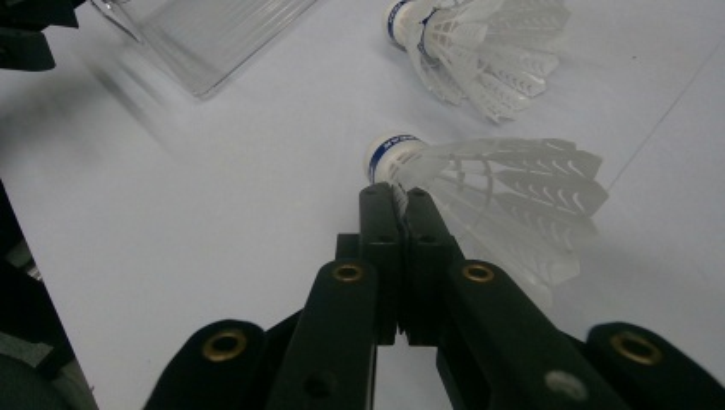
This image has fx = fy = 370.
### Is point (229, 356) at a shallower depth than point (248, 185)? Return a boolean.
True

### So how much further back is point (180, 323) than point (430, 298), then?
10.2cm

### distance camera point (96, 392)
17.6cm

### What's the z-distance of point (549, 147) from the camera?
12.2cm

